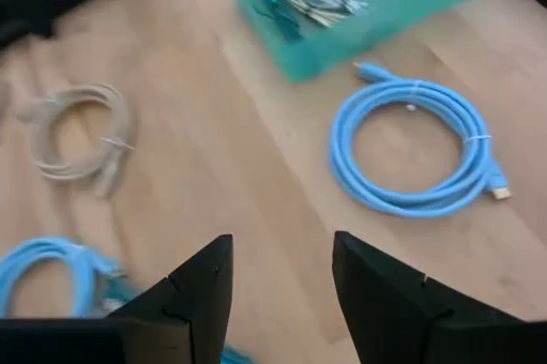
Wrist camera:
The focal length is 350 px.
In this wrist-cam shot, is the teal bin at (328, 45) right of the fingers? Yep.
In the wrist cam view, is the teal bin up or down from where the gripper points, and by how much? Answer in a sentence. In the eye-in-hand camera, the up/down gap between the gripper's aim and the teal bin is 68 mm up.
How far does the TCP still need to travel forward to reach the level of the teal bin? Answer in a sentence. The approach depth from the fingertips to the teal bin is about 288 mm.
